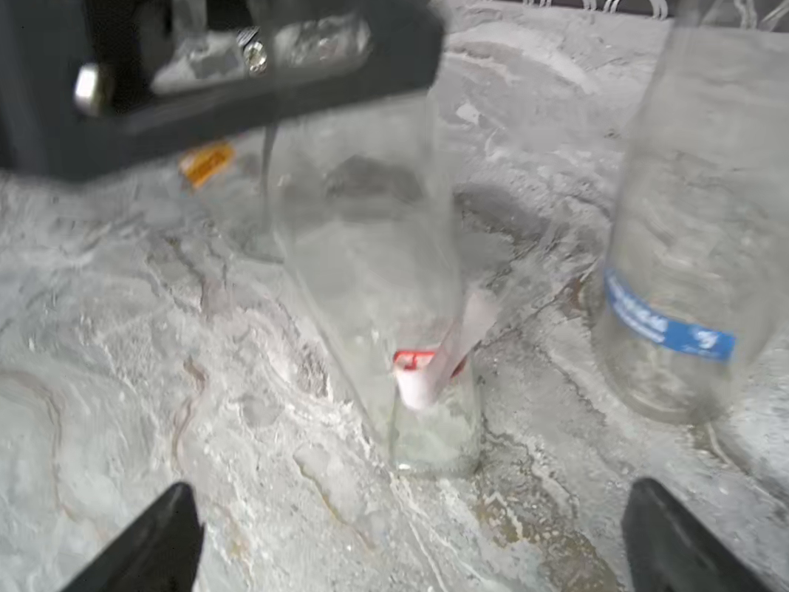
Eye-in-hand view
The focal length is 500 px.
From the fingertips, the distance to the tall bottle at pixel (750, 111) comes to fourteen centimetres.
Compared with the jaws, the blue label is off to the right.
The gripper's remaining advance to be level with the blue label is eleven centimetres.
